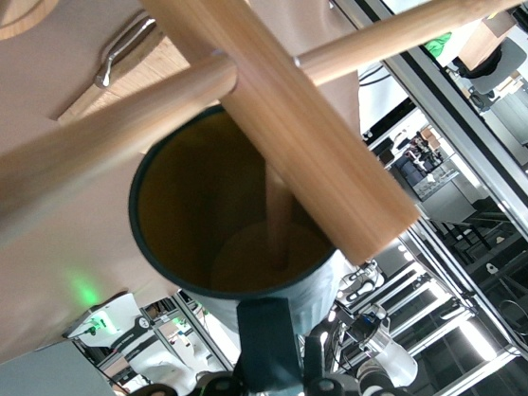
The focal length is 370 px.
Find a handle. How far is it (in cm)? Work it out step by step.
Pixel: (270, 346)
Edge pixels: (241, 351), (297, 345)
Span in the image = sqrt((297 - 241)^2 + (351 - 345)^2) = 56 px
True span: about 1.8 cm
Distance = focal length * true span / span in the image = 370 * 1.8 / 56 = 11.9 cm
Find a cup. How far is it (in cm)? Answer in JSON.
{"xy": [191, 199], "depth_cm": 16.9}
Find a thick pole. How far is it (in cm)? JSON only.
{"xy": [284, 124], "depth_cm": 9.6}
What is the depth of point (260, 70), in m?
0.098
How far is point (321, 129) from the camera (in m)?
0.096
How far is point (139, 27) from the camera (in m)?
0.357
